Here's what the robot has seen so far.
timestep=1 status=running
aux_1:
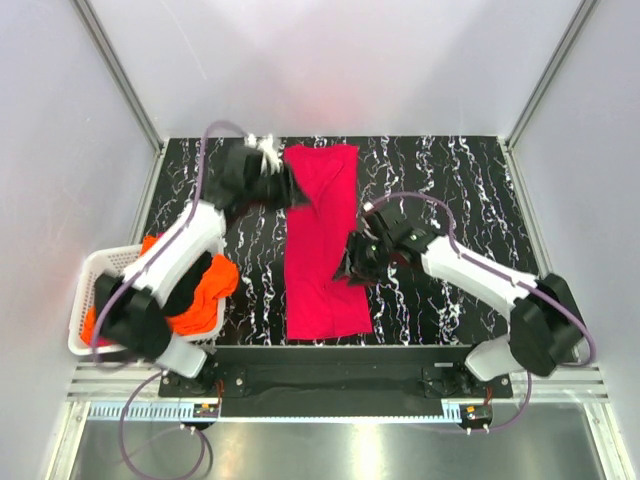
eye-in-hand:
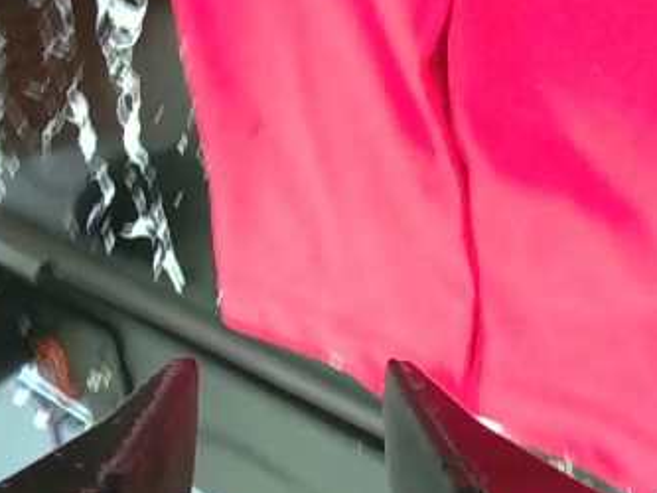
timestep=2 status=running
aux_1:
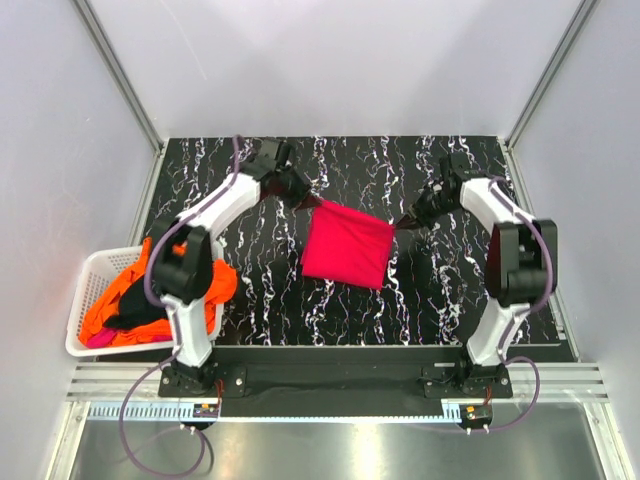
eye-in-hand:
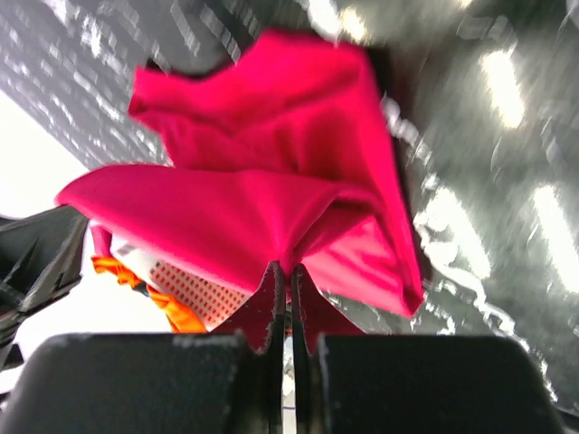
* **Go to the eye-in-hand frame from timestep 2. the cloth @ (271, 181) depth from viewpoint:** 196 mm
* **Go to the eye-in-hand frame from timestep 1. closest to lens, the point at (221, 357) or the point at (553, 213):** the point at (553, 213)
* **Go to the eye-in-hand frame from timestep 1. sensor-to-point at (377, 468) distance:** 345 mm
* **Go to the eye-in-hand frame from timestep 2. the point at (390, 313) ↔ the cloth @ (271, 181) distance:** 223 mm
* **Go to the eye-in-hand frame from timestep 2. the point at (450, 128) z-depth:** 152 mm
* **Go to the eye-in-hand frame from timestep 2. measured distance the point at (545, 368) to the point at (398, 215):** 179 mm
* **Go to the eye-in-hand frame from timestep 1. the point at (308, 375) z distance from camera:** 343 mm
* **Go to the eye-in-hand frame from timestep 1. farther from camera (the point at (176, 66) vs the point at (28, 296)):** the point at (28, 296)
